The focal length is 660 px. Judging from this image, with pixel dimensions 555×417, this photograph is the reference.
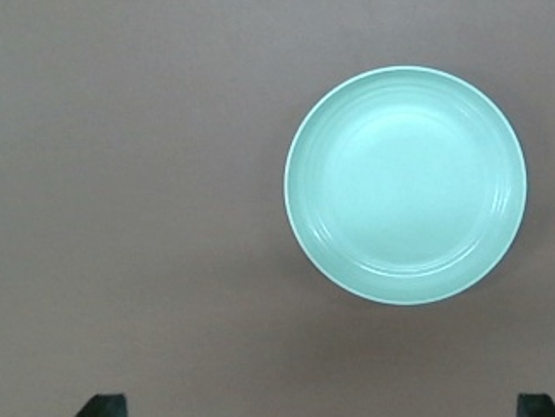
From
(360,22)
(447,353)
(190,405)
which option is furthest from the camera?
(190,405)

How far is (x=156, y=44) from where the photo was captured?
1.854ft

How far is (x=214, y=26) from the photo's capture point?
1.820 feet

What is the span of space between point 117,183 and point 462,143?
0.30 metres

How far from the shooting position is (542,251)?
545 mm

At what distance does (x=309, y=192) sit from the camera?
1.820ft

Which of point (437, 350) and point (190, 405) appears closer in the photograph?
point (437, 350)

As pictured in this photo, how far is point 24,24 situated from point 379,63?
30.4 centimetres

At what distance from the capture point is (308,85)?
55.1 cm

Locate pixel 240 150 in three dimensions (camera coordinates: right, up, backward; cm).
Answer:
(-3.1, 5.1, -57.0)

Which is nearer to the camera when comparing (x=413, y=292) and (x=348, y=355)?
(x=413, y=292)

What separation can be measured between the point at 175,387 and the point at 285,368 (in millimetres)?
101

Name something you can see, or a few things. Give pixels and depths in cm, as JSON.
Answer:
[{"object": "green plate", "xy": [404, 183], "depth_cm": 54.8}]

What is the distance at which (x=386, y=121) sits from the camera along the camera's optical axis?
21.31 inches

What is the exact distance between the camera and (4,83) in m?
0.59

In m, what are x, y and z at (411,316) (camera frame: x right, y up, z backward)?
(0.118, -0.094, -0.573)

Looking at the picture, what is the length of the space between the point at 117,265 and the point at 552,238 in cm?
37.9

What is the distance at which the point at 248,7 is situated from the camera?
0.55 metres
